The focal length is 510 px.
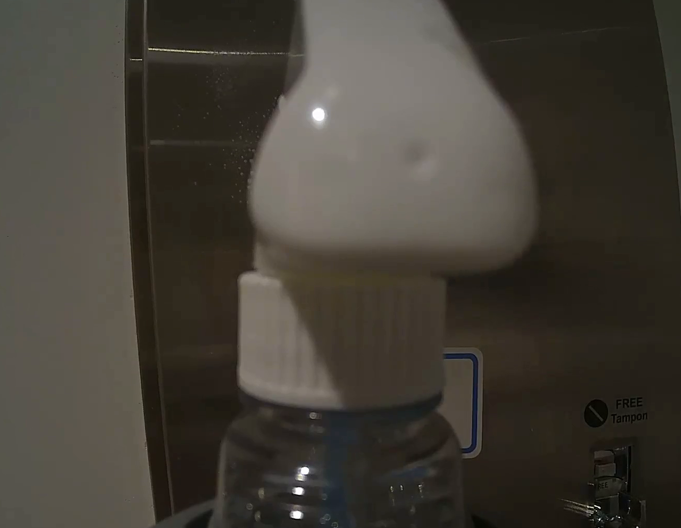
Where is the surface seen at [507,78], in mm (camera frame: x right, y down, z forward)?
(91, -102, 282)

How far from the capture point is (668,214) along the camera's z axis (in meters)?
0.292

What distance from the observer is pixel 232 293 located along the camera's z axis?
244mm

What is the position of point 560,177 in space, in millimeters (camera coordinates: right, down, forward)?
(121, -50, 281)

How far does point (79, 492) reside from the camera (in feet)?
0.835

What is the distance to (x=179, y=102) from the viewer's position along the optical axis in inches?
9.85

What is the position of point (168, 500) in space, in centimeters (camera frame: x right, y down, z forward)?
(-8.6, 11.4, 23.1)

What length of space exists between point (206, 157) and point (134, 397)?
12.8 cm

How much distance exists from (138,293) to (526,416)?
0.694ft

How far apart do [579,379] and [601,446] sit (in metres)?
0.042

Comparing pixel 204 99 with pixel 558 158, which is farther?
pixel 558 158

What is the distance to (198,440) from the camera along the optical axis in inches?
9.16

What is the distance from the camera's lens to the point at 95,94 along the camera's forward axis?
0.260 meters

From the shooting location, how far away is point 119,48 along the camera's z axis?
0.859ft

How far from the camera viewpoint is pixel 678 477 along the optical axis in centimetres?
27.6

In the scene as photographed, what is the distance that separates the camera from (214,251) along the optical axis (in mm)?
245

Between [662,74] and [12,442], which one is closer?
[12,442]

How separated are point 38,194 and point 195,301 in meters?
0.104

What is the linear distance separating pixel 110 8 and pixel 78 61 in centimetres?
3.3

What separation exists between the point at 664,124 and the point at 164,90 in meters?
0.285

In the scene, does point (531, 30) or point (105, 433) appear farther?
point (531, 30)
